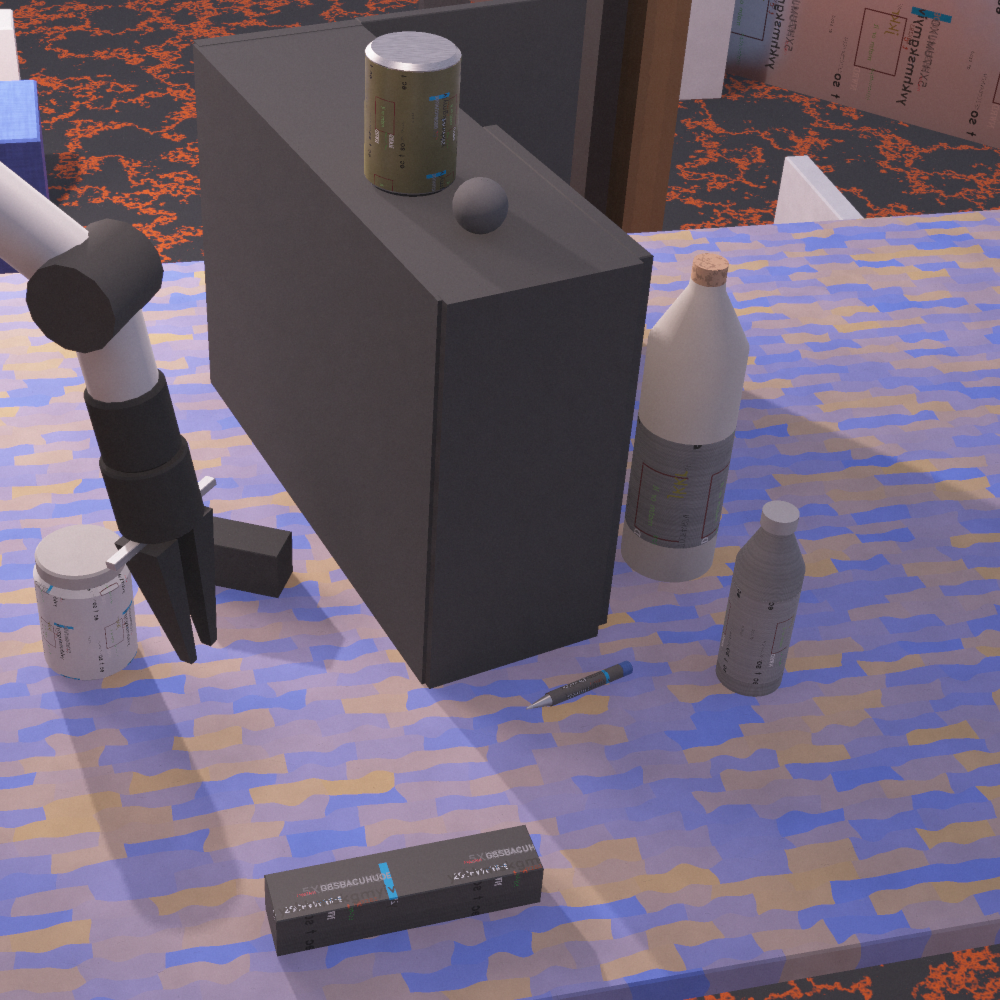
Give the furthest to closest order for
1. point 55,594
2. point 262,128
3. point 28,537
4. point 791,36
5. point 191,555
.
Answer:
point 791,36, point 28,537, point 262,128, point 55,594, point 191,555

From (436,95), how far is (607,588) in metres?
0.45

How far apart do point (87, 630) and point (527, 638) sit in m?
0.37

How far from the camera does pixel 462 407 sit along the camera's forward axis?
4.081ft

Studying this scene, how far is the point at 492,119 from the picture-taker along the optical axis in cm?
174.9

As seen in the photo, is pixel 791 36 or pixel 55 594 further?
pixel 791 36

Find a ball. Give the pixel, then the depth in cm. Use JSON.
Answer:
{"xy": [480, 205], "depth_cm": 124.3}

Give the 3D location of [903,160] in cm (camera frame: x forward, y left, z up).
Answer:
(438.4, -106.6, 89.7)

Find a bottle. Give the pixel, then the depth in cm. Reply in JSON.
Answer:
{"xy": [762, 605], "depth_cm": 136.0}

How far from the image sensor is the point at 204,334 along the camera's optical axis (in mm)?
1842

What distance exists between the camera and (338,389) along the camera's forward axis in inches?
55.74

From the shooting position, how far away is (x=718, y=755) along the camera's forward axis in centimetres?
136.0

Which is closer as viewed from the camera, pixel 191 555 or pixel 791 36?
pixel 191 555

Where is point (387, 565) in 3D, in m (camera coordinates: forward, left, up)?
(1.412, 0.096, -0.056)

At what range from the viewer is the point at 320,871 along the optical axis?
3.900ft

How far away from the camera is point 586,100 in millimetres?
2640

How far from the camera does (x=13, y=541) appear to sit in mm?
1529

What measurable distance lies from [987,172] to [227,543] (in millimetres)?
3382

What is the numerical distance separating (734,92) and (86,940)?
3.92 metres
